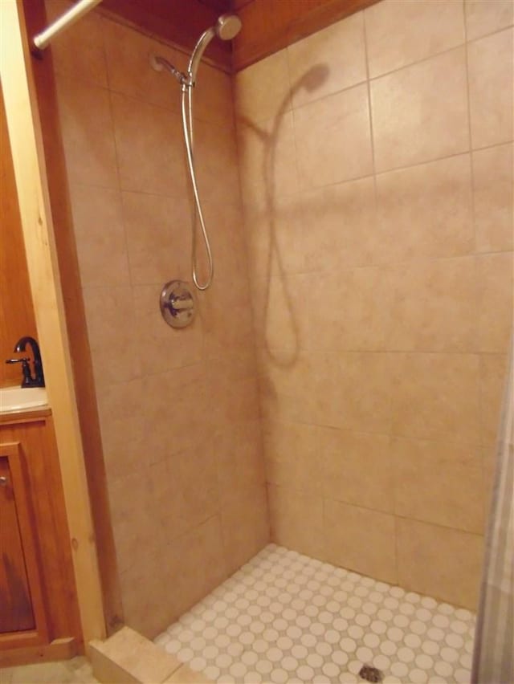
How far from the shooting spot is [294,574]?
5.47 feet

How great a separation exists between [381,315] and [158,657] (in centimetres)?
125

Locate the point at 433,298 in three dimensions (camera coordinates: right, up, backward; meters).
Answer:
(0.56, 0.14, -1.34)

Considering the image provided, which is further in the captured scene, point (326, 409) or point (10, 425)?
point (326, 409)

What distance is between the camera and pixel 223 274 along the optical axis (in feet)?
5.46

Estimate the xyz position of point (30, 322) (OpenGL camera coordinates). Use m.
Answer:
(-0.88, 0.08, -1.64)

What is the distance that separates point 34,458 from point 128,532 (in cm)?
37

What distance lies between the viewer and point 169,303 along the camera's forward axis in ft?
4.75

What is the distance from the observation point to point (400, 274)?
1.39 metres

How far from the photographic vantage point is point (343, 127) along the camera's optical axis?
1434 millimetres

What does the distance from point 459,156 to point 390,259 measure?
351mm

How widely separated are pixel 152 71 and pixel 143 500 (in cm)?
143

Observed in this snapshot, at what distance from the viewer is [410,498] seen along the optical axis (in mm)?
1469

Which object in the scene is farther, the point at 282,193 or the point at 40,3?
the point at 282,193

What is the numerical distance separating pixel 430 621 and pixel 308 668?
430 mm

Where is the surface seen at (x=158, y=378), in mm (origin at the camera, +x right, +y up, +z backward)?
(-335, -124, -1430)

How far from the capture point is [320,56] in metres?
1.46

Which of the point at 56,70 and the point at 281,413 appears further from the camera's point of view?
the point at 281,413

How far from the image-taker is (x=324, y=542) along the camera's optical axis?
5.63 ft

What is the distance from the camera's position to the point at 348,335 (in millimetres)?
1533

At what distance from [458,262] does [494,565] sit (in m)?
0.83
